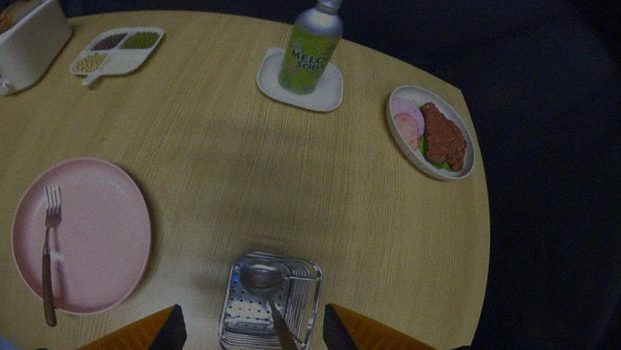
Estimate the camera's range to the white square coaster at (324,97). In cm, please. about 40.0 centimetres
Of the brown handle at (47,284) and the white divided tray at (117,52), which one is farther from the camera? the white divided tray
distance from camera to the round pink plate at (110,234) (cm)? about 23.4 centimetres
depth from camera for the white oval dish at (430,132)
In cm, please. about 41.9 centimetres
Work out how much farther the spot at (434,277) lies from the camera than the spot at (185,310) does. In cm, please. about 10.9 centimetres
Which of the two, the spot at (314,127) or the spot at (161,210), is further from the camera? the spot at (314,127)
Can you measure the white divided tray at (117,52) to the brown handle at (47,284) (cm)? about 41.2 centimetres
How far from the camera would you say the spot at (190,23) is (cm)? about 41.5 centimetres
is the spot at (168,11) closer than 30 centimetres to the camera no
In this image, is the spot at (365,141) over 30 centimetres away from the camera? yes
